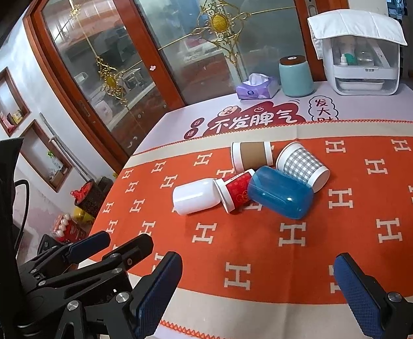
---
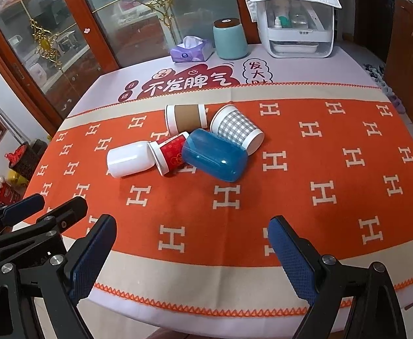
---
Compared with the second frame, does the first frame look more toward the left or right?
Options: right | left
left
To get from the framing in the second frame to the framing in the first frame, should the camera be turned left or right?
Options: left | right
left
